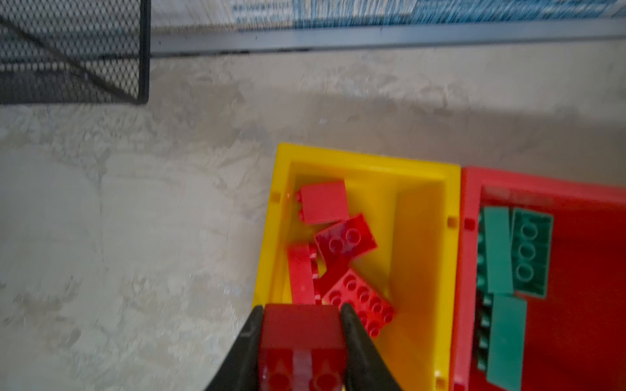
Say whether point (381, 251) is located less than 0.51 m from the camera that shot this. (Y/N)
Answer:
Y
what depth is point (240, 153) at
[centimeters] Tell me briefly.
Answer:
Point (240, 153) is at a depth of 22.8 cm.
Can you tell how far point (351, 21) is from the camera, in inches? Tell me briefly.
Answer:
In camera coordinates, point (351, 21) has a depth of 9.8 in.
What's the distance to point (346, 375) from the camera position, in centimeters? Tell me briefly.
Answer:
Point (346, 375) appears at a camera distance of 7.3 cm.
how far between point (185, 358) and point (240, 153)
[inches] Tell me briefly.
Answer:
The distance separating point (185, 358) and point (240, 153) is roughly 7.7 in.
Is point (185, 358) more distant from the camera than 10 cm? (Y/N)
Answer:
Y
